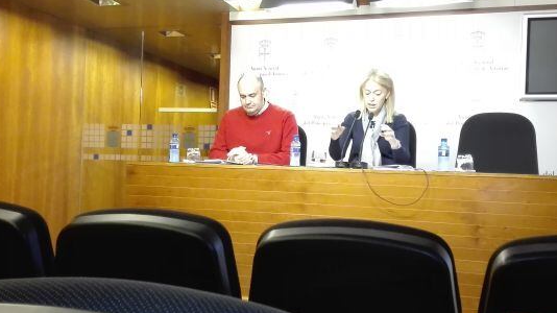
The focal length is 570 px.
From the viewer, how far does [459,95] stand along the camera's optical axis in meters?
5.04

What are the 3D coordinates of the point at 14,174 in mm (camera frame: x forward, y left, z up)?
(5518, 2516, -175)

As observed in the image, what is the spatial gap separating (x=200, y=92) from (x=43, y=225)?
7396 millimetres

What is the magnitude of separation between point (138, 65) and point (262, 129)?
3.99 metres

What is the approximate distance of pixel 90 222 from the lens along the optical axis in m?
1.21

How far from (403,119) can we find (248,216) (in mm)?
1347

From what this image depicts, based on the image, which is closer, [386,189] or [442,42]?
[386,189]

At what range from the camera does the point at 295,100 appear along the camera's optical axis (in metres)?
5.53

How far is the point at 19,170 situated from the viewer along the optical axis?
558cm

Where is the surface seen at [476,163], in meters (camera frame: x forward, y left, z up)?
(3.69, -1.28, -0.04)

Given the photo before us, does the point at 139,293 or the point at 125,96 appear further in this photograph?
the point at 125,96

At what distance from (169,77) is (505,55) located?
459 cm

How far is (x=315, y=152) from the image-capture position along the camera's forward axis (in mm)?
5484

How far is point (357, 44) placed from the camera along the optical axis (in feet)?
17.5

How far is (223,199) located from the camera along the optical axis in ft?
9.81

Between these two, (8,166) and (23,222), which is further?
(8,166)

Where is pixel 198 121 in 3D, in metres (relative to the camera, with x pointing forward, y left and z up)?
(6.90, 0.95, 0.42)

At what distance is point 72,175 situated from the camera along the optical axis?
6.30 metres

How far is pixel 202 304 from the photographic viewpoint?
0.33m

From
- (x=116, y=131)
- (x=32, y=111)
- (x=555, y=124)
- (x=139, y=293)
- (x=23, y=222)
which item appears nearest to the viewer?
(x=139, y=293)

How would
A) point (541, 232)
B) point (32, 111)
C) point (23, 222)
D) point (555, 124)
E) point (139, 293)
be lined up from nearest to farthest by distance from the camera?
point (139, 293)
point (23, 222)
point (541, 232)
point (555, 124)
point (32, 111)

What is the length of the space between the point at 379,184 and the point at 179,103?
5.55 metres

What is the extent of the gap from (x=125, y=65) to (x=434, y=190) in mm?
5333
